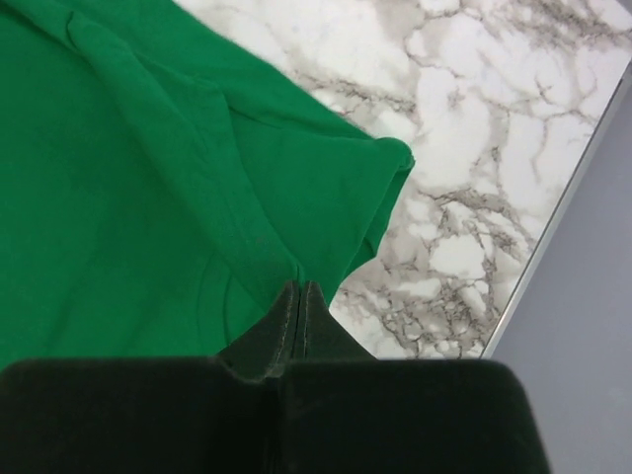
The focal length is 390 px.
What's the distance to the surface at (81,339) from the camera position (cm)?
24.6 cm

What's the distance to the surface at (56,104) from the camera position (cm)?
23.8 cm

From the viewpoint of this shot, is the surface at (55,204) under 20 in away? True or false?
true

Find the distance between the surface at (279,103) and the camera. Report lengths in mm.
256 mm

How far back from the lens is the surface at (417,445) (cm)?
2.9 cm

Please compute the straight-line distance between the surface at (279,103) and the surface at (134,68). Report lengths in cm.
8.8 cm

